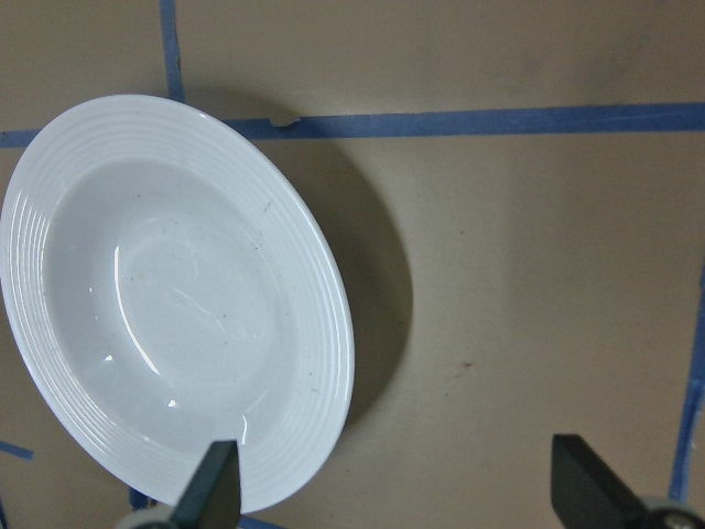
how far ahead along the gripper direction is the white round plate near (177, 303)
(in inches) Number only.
5.2
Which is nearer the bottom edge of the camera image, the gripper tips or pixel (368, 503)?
Pixel (368, 503).
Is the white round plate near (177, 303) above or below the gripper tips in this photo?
Above.
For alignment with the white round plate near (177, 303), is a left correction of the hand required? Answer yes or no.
Yes.
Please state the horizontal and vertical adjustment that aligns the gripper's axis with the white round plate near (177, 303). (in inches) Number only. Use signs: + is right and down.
-4.4, -0.8
